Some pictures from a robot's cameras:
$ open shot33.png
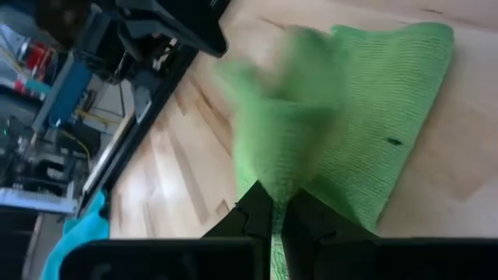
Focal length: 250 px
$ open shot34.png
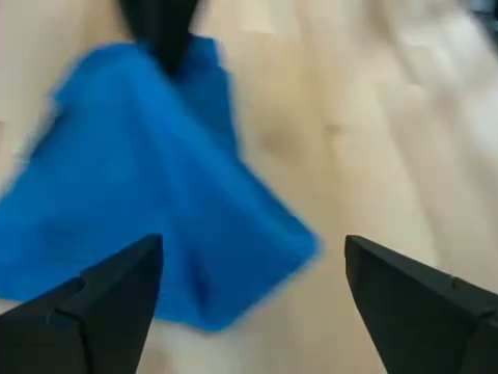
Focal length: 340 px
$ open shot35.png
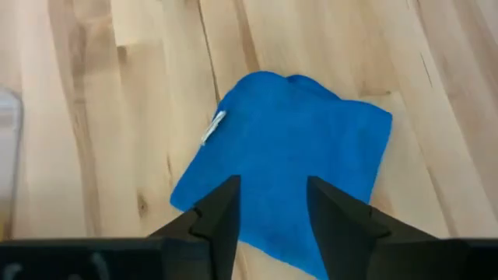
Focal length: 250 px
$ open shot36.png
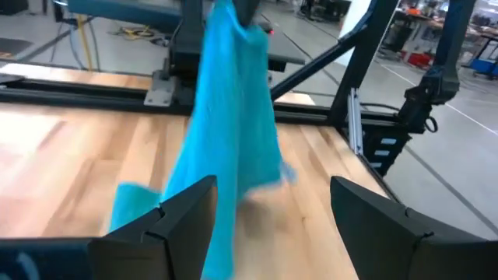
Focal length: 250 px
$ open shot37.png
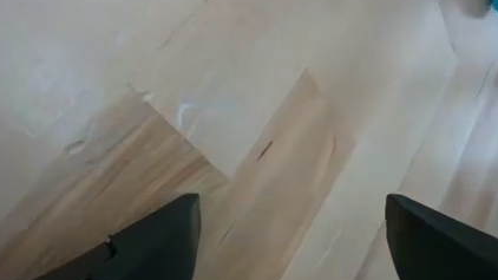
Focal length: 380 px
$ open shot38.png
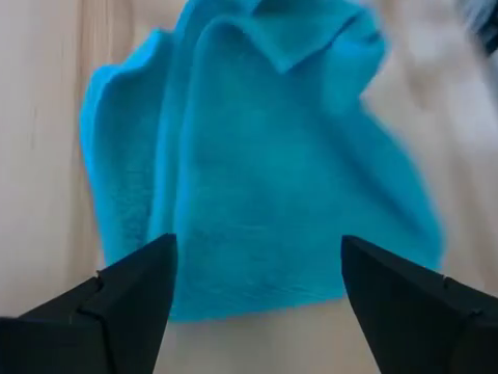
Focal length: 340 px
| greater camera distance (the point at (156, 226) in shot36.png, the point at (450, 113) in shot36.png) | point at (450, 113) in shot36.png |
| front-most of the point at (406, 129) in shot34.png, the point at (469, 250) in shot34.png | point at (469, 250) in shot34.png |
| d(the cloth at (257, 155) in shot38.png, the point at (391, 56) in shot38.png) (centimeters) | 15.8 |
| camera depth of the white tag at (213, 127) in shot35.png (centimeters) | 22.1 |
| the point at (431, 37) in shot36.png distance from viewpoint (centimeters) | 467.4 |
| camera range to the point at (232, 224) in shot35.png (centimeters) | 8.3 |
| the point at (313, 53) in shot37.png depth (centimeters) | 13.4 |
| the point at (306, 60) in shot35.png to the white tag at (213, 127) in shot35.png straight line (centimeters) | 11.2 |
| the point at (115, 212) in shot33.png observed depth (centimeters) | 45.8 |
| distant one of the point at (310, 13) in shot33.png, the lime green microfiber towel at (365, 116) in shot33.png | point at (310, 13) in shot33.png |
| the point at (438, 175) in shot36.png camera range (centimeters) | 204.5 |
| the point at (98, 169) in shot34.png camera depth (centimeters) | 14.7 |
